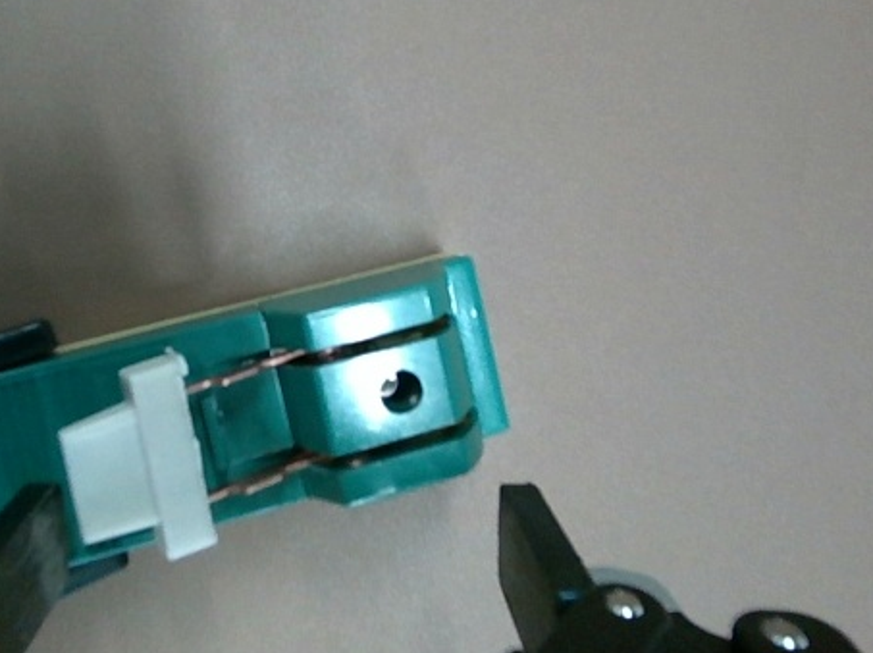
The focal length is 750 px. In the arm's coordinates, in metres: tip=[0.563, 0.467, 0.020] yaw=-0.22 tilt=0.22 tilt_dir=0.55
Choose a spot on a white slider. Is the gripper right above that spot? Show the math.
White slider: at (137, 453)
Where the gripper would land: (283, 514)
Error right in the image ~ -0.030 m
Error up in the image ~ 0.018 m
Image right, in the arm's axes = (cos(yaw), sin(yaw)) = (cos(-0.22), sin(-0.22)) = (0.976, -0.218)
Image up, in the arm's axes = (-sin(yaw), cos(yaw)) = (0.218, 0.976)
Move = error right * image right + error up * image up = -0.030 * (0.976, -0.218) + 0.018 * (0.218, 0.976) = (-0.025, 0.024) m
Goal = tip + move = (0.563, 0.467) + (-0.025, 0.024) = (0.538, 0.491) m
Length of the move = sqrt((-0.025)**2 + 0.024**2) = 0.035 m
Lined up (within 0.02 m)? 0.035 >= 0.02, so no
